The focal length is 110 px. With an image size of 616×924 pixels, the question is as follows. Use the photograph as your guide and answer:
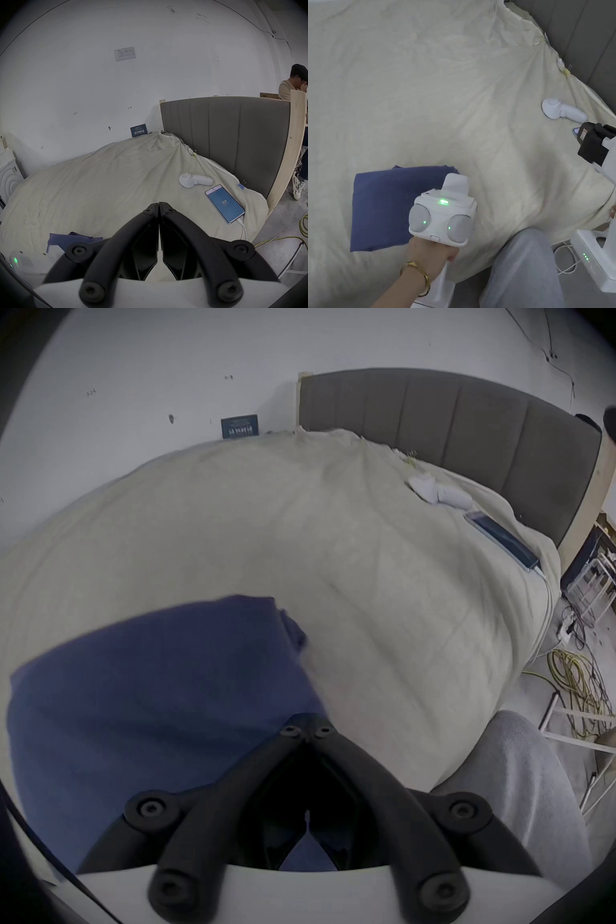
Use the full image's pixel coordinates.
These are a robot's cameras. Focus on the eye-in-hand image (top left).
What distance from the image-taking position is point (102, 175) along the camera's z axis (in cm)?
61.0

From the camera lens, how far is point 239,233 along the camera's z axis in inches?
7.78

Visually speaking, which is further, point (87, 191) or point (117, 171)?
point (117, 171)

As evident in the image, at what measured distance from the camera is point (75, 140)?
108.9 centimetres

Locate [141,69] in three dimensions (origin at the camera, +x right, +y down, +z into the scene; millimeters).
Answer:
(-148, -909, 999)

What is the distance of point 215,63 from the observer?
1.114m

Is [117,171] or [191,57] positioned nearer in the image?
[117,171]

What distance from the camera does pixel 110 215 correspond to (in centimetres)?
36.1

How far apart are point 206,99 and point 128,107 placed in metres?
0.903

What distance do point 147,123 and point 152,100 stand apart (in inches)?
10.56

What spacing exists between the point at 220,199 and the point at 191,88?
1.338m

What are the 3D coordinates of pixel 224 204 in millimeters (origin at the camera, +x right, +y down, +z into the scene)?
(220, 161, 288)

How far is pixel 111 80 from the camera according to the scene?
97.4cm

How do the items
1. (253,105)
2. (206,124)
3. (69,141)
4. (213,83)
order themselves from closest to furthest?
(253,105) < (206,124) < (69,141) < (213,83)

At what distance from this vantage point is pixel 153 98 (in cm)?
115.7

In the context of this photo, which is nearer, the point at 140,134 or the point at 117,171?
the point at 117,171

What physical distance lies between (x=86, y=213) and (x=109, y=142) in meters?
0.938

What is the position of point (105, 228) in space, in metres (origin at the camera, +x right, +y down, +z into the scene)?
(-0.168, 0.252, 0.311)

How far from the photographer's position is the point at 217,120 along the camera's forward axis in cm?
38.3

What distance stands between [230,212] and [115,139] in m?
1.206

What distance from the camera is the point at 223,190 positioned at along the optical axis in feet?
1.106

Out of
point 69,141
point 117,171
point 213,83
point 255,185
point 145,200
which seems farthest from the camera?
point 213,83

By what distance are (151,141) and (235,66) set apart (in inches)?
75.70
